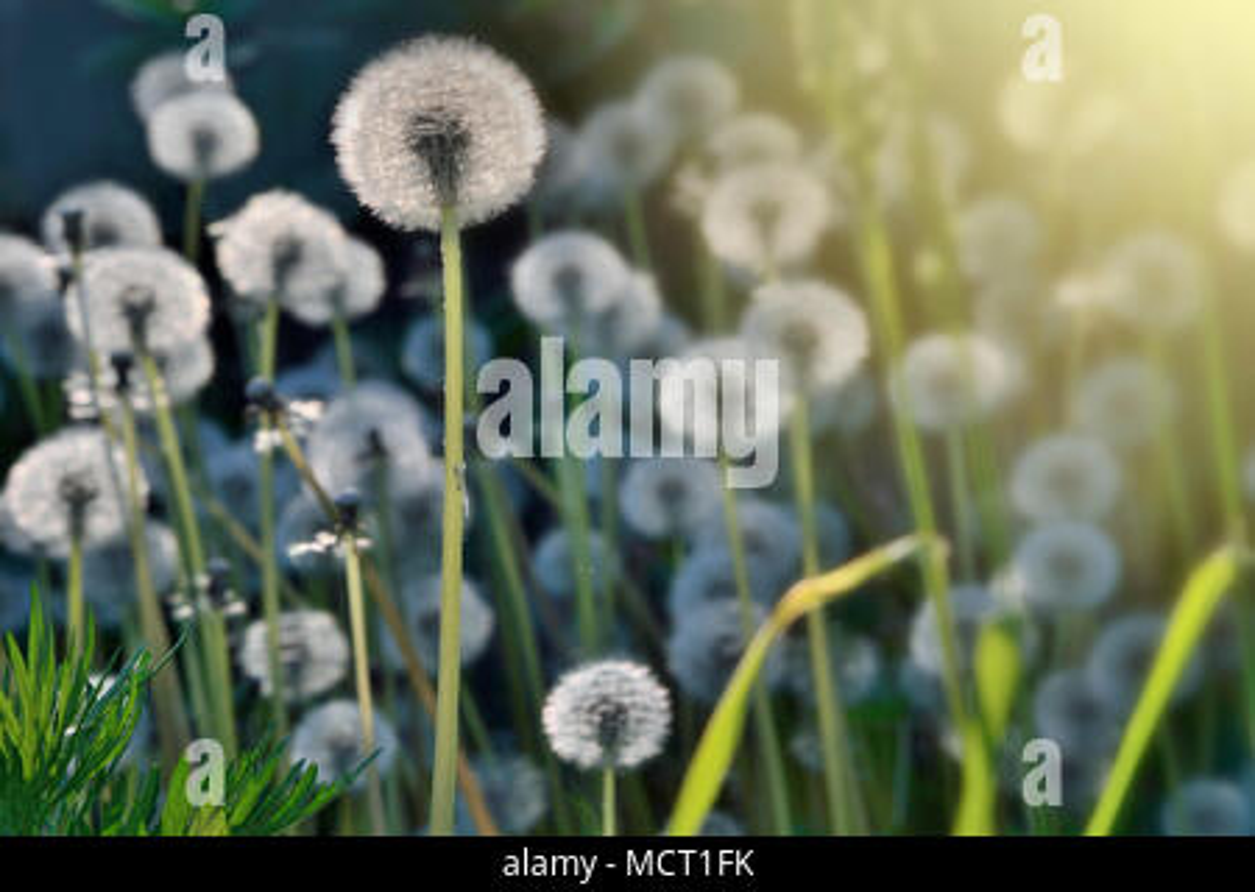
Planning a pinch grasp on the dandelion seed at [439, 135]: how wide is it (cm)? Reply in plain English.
Somewhere near 4 cm.
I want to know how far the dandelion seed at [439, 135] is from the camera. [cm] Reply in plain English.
I'd estimate 54 cm.
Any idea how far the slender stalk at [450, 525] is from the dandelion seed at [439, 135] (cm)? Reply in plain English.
Best guess: 9 cm.
